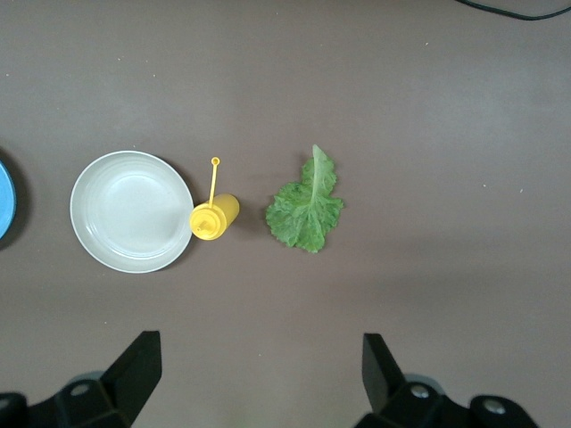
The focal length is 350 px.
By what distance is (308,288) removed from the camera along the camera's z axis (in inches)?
23.55

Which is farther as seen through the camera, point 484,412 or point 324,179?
point 324,179

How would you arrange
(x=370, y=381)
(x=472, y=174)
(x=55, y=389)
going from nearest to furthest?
(x=370, y=381) < (x=472, y=174) < (x=55, y=389)

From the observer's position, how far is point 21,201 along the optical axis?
0.566m

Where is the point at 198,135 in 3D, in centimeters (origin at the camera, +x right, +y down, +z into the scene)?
(-14.3, -12.9, 55.4)

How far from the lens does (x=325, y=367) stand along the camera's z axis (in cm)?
62.2

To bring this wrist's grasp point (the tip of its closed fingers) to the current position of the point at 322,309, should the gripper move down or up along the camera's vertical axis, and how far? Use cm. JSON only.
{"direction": "down", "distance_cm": 10.6}

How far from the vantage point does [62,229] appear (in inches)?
22.63

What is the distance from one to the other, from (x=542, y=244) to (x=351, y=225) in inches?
13.23

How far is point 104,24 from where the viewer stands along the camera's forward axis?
1.720ft

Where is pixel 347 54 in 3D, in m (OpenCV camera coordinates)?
(0.093, -0.252, 0.538)

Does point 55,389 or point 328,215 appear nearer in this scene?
point 328,215

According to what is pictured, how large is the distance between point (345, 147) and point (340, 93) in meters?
0.086

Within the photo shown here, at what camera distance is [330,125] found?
0.555 m

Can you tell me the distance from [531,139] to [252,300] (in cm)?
53.9

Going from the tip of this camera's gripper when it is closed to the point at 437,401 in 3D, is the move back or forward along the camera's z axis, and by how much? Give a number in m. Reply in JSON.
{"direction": "back", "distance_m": 0.064}

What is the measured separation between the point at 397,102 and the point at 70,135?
20.80 inches

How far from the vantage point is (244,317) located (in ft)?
1.984

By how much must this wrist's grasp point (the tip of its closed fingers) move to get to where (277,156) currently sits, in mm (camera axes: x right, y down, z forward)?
(-7, -156, 398)

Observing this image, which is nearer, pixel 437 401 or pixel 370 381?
pixel 437 401

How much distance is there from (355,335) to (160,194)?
0.415 meters

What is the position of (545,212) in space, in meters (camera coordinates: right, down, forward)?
(0.440, -0.005, 0.584)

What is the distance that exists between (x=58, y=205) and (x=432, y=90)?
25.16 inches

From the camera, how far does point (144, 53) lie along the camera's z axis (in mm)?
532

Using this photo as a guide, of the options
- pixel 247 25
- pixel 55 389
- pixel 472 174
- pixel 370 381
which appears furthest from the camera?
pixel 55 389

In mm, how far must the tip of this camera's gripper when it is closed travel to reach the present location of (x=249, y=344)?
484

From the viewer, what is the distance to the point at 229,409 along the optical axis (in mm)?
634
